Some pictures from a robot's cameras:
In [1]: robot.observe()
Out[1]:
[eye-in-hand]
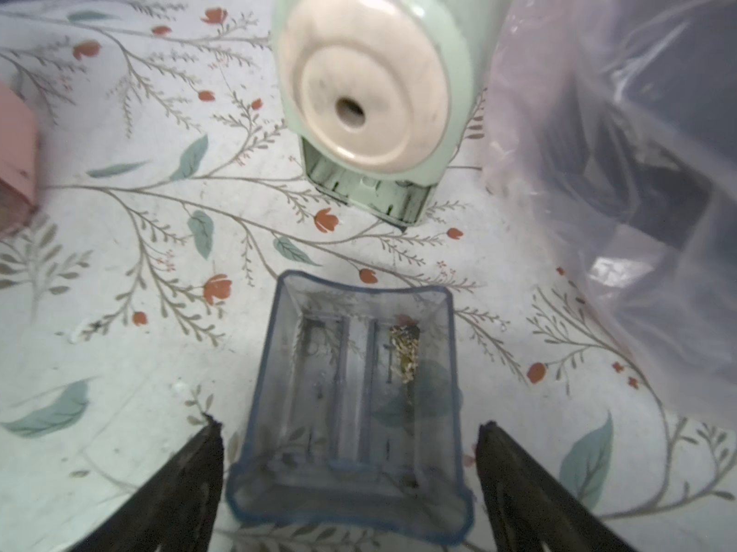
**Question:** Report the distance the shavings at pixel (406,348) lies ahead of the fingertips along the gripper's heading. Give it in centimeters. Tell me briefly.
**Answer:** About 3.4 centimeters, forward only.

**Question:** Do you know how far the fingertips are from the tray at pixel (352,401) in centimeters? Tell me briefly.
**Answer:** 2.0 centimeters from the fingertips.

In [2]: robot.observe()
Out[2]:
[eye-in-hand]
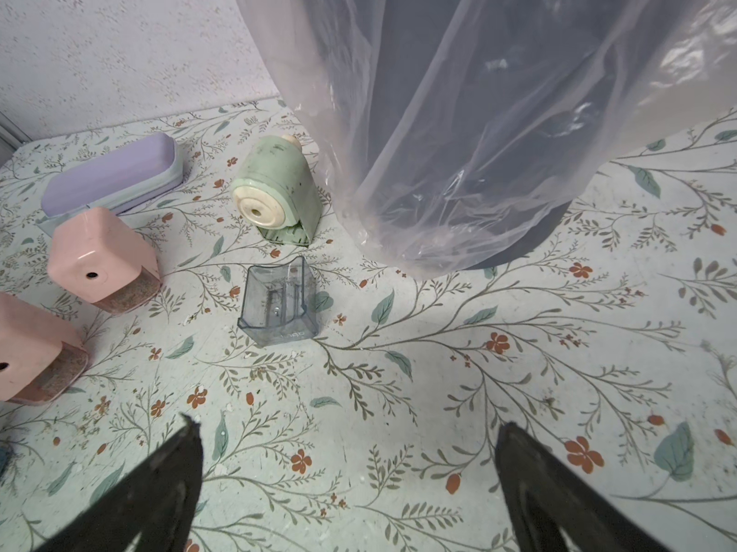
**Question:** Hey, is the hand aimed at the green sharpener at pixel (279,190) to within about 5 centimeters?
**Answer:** no

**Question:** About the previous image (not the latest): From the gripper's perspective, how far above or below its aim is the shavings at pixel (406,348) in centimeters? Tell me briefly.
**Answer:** 0.8 centimeters up in the tool frame.

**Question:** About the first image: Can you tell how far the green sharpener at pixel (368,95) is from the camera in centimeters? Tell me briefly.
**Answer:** It's roughly 7.6 centimeters from the lens.

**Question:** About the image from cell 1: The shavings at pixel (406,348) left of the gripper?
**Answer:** no

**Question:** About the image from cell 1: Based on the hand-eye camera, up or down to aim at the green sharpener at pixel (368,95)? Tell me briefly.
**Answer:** Shift up, then it points at the green sharpener at pixel (368,95).

